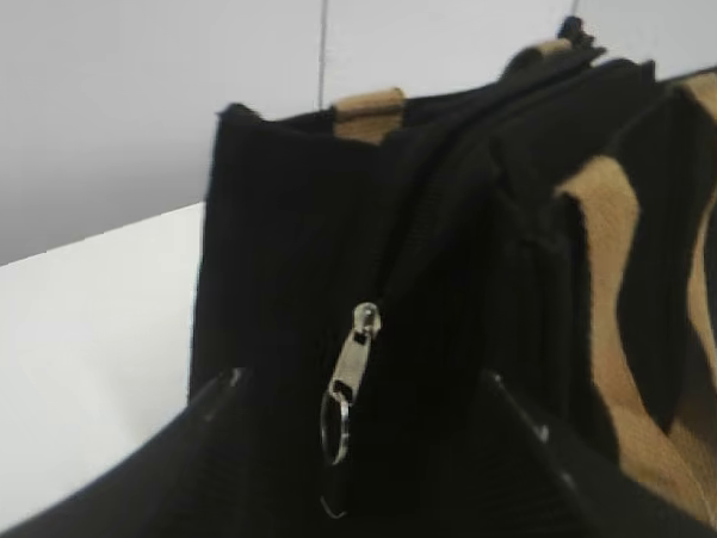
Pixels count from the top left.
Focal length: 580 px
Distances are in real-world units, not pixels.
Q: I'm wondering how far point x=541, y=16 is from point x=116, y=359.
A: roughly 69.4 centimeters
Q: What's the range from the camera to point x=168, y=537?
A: roughly 7.0 centimeters
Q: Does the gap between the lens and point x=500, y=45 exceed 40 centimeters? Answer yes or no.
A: yes
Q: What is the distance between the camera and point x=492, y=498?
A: roughly 10.5 centimeters
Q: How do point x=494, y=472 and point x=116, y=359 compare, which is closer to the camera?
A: point x=494, y=472
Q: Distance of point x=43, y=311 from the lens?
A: roughly 37.5 centimeters
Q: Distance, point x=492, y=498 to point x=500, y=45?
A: roughly 73.9 centimeters
